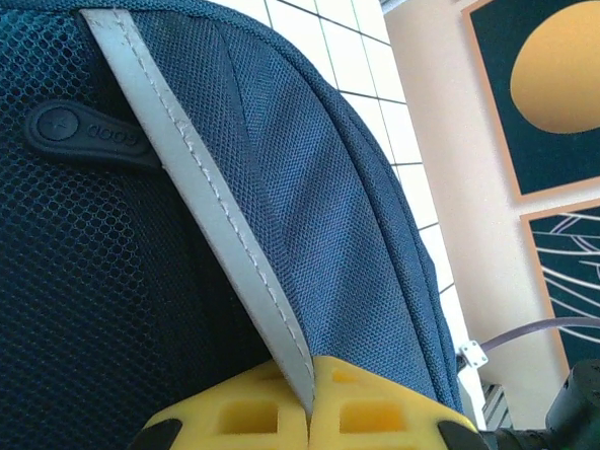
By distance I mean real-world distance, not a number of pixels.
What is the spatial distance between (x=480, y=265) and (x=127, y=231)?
69.5 centimetres

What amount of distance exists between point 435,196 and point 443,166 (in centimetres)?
5.3

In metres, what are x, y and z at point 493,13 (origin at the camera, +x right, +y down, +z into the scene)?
(0.305, -0.334, 0.633)

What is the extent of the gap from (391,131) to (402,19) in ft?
0.88

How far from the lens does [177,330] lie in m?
0.10

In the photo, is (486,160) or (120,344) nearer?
(120,344)

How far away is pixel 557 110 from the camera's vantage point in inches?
23.56

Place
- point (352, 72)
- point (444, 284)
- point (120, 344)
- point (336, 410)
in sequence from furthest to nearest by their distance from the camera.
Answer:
point (444, 284)
point (352, 72)
point (120, 344)
point (336, 410)

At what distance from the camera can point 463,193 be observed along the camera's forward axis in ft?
2.27

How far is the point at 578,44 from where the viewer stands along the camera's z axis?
1.880 ft

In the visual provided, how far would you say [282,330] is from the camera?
0.241 ft

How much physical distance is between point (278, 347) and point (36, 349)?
0.06 meters

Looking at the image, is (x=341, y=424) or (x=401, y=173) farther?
(x=401, y=173)

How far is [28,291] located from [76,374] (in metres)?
0.02

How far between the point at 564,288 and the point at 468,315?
0.16m

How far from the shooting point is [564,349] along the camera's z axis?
0.64m

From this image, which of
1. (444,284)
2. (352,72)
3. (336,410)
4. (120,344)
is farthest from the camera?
(444,284)

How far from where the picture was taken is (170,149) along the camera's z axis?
0.262 feet

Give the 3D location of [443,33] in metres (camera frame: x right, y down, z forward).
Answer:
(0.244, -0.325, 0.683)

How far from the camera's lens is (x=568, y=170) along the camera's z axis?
23.62 inches

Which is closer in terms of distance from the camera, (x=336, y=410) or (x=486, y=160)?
(x=336, y=410)

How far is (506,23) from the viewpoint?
2.046 ft

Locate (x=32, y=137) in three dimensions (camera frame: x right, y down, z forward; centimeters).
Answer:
(-5.8, -1.9, 8.7)
